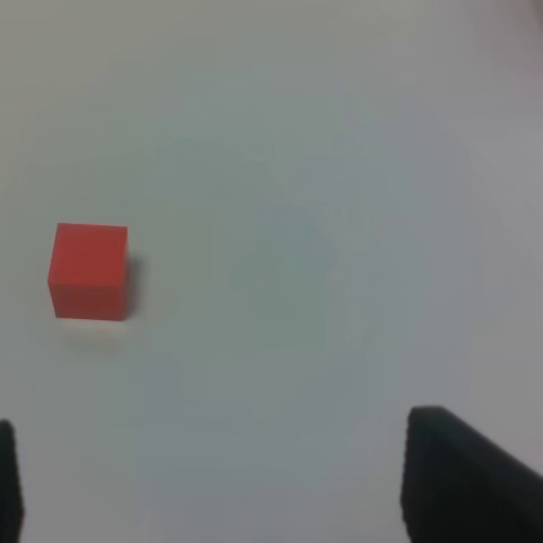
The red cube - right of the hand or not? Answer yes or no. No.
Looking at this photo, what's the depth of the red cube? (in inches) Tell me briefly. 14.8 inches or so.
